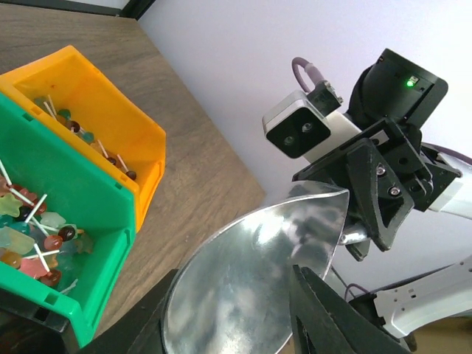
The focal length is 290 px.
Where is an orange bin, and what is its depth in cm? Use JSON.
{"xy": [64, 75], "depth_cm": 31.9}
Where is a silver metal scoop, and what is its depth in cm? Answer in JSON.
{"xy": [226, 306], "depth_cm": 11.7}
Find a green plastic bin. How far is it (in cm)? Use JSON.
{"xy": [40, 162], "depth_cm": 24.9}
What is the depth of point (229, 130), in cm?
75.6
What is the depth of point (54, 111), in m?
0.335
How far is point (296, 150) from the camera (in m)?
0.240
